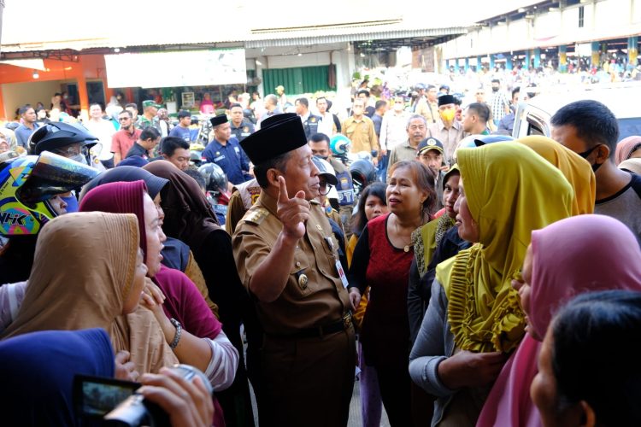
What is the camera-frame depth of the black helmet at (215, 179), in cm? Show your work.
Opposite edges: (198, 167), (226, 192)
True span across the view ~ 33.4 cm
Apparent span = sqrt((226 - 198)**2 + (192 - 167)**2) = 38 px
Focal length ~ 620 px
Distance from the camera = focal length * true span / apparent span = 620 * 33.4 / 38 = 544.9 cm
